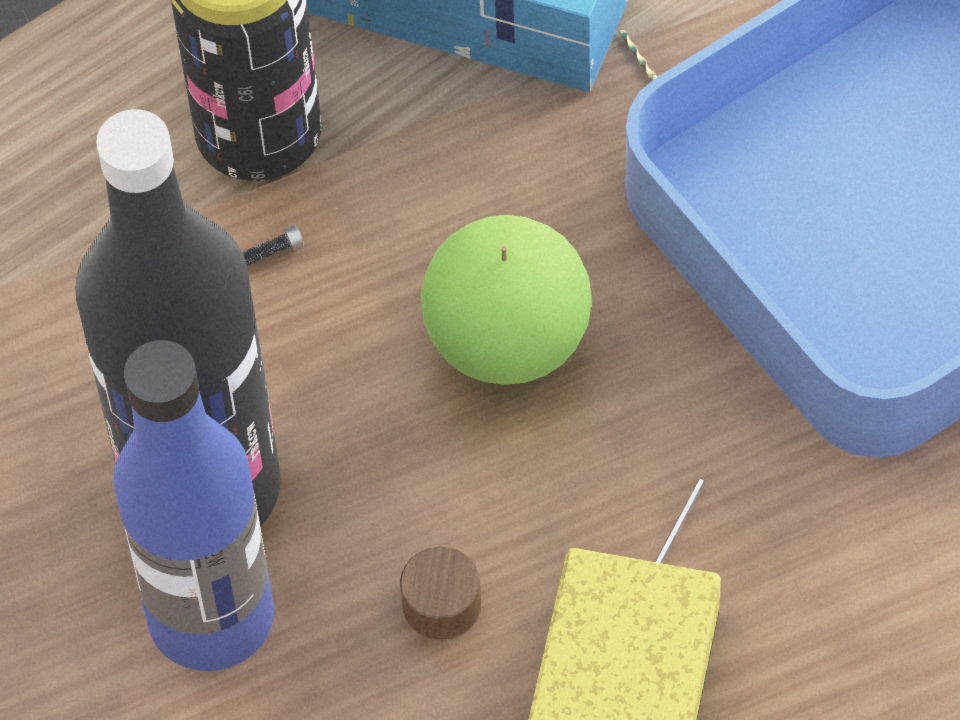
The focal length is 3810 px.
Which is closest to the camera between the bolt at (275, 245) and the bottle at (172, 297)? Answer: The bottle is nearer the lens.
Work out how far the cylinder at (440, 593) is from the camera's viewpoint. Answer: Approximately 1.77 metres.
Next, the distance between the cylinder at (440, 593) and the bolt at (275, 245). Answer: Roughly 0.22 metres.
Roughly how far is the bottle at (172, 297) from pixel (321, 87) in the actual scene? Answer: About 0.33 metres.
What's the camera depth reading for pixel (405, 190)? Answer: 1.90 metres or so.
